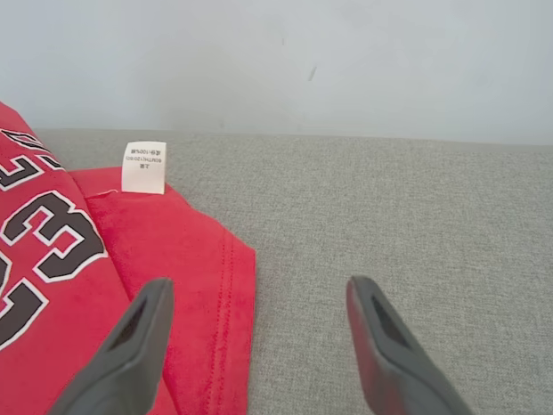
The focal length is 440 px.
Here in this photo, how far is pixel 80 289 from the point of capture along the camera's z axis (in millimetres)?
204

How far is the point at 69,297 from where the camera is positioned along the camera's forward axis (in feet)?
0.663

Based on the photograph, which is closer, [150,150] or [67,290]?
[67,290]

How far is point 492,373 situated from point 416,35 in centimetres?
36.7

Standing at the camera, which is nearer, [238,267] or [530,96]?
[238,267]

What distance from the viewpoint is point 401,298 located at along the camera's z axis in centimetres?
21.8

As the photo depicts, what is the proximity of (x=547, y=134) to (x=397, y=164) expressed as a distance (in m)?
0.250

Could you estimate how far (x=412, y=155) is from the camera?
345 millimetres

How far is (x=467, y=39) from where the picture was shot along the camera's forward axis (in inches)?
17.64

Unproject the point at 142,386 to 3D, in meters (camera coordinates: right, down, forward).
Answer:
(-0.027, 0.035, 0.080)

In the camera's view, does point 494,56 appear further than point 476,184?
Yes

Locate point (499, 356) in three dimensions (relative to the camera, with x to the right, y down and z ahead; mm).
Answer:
(102, 68, 188)

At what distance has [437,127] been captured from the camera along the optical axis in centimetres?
49.9

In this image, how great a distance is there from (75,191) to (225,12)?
0.302 meters

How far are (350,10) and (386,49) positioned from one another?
0.171 ft

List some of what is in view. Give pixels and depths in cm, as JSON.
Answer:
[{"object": "white label", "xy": [145, 166], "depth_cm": 25.8}]

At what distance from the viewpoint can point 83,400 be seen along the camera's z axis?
0.068 metres

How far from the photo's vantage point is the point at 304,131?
1.757 feet
